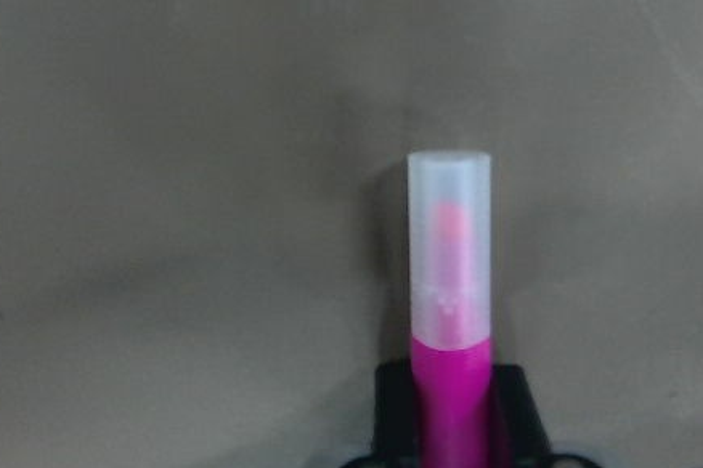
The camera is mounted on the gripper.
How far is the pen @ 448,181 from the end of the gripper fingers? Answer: About 0.056 metres from the pen @ 448,181.
